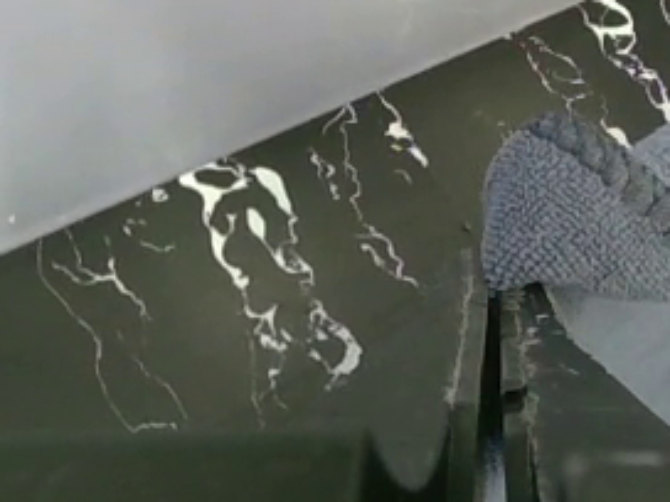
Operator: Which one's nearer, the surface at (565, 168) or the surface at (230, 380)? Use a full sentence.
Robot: Between the surface at (230, 380) and the surface at (565, 168), the nearer to the camera turns out to be the surface at (565, 168).
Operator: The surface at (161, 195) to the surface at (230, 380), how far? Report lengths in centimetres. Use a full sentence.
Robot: Measured point to point, the surface at (161, 195) and the surface at (230, 380) are 8.6 cm apart.
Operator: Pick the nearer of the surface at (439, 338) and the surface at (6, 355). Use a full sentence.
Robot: The nearer to the camera, of the surface at (439, 338) and the surface at (6, 355), is the surface at (439, 338).
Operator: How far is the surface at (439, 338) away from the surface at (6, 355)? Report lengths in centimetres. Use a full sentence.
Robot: Measured in 3D, the distance from the surface at (439, 338) to the surface at (6, 355) is 32.2 cm.
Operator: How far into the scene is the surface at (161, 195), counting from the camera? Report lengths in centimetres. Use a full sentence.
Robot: The distance from the camera to the surface at (161, 195) comes out to 42.7 cm.
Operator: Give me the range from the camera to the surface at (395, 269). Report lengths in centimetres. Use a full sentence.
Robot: Along the camera's viewing axis, the surface at (395, 269) is 42.2 cm out.
